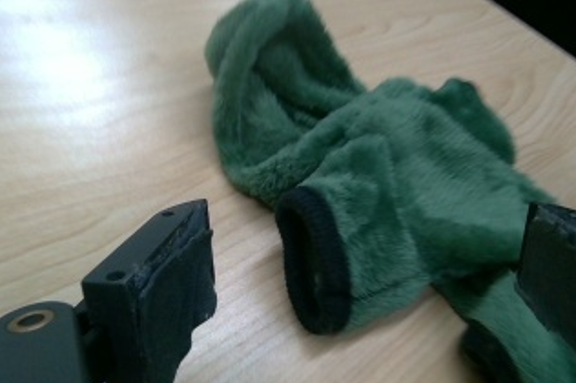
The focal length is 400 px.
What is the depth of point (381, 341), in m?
0.156
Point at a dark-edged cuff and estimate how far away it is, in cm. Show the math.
Position in the image: (312, 263)
Opposite edges: (302, 186), (326, 332)
Size in pixels = sqrt((326 - 302)^2 + (332 - 186)^2) = 148 px
Physical size: about 5.4 cm
Depth = focal length * physical size / size in pixels = 400 * 5.4 / 148 = 14.6 cm
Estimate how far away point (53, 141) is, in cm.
16.6
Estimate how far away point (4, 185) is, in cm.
14.8
